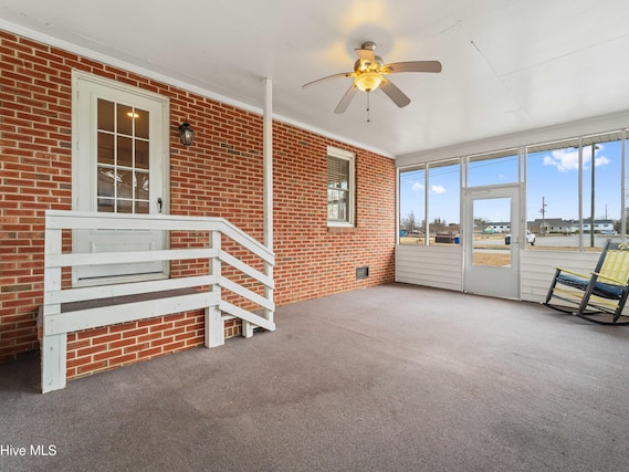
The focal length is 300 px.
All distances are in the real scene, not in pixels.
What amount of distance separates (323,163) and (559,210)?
153 inches

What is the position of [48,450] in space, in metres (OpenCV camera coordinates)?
(-1.38, 1.11, 1.53)

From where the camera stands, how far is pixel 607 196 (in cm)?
451

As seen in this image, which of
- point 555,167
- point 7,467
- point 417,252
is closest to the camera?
point 7,467

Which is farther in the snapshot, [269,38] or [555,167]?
[555,167]

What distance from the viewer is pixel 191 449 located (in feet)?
5.06

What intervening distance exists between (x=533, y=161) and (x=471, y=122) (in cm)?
144

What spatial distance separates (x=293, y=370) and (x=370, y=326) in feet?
4.69

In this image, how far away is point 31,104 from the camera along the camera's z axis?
2.56 m

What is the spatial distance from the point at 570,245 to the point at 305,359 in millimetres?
4778

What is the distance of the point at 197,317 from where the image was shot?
2889 millimetres

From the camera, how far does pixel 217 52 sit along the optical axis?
2.87 metres

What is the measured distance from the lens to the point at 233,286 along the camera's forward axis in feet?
9.87

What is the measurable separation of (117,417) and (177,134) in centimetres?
283

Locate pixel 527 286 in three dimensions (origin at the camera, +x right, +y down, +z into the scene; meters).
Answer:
(3.55, 0.85, 5.06)

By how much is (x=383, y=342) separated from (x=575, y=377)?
1517 millimetres

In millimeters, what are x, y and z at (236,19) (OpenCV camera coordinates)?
(-638, -1755, 2417)

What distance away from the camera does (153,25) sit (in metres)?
2.48

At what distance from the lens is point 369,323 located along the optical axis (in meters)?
3.71

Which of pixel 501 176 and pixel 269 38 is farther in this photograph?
pixel 501 176

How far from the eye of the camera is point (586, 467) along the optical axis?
58.2 inches

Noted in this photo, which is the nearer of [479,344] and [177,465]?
[177,465]

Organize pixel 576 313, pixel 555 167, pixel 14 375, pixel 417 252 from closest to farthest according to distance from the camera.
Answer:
pixel 14 375, pixel 576 313, pixel 555 167, pixel 417 252
